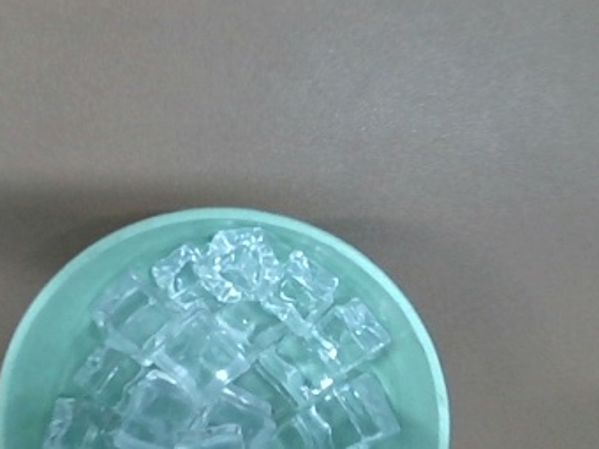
Q: does the spot at <272, 337> exceed 10 centimetres in distance from the camera
Reply YES or NO.
A: YES
Q: What's the range from the camera to the spot at <587, 71> (cm)?
A: 24.5
Q: How far off is the spot at <138, 171> from the spot at <115, 124> (cm)?
A: 1.8
Q: The spot at <48, 18>: more than 50 centimetres from the lens or not? Reply YES or NO.
A: NO
Q: Find the distance between the spot at <115, 124> and the camera. Use cm.
A: 23.6
